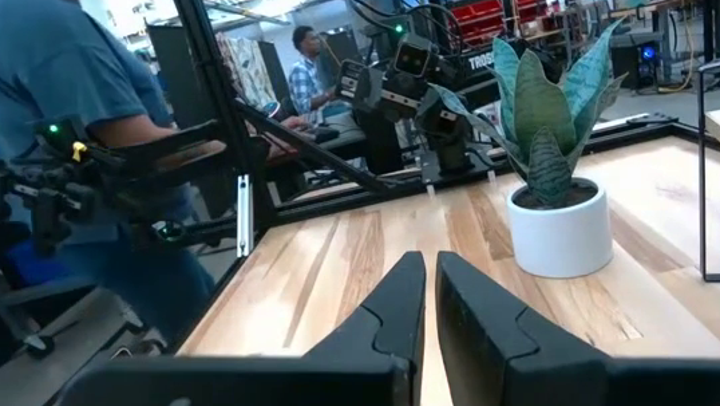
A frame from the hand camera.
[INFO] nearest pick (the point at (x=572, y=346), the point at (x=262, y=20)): point at (x=572, y=346)
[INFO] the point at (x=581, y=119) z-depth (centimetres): 38.8
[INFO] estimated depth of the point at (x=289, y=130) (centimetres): 79.7
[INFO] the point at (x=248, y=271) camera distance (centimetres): 60.7
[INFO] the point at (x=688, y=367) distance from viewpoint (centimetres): 3.3
